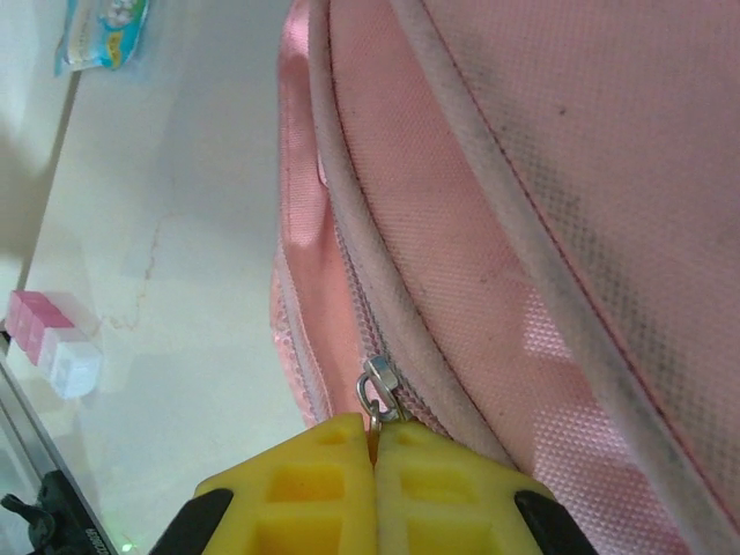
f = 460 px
> Seen through the back of a slide of this image, which side holds the bag near (592, 357), right or left?
Options: right | left
left
> Sorting the image centre and the bag near (592, 357) by x ascending, which comes first, the centre or the object?
Options: the centre | the object
the centre
